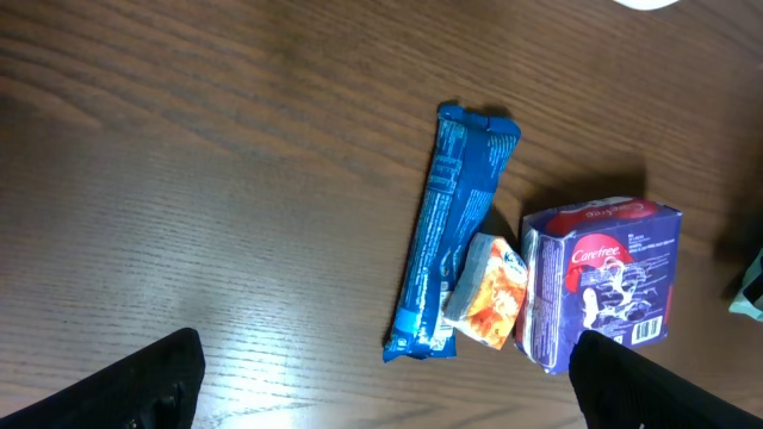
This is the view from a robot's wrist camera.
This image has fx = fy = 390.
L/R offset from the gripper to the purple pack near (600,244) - right 16 cm
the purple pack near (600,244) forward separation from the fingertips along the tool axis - 17 cm
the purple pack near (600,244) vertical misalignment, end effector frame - down 7 cm
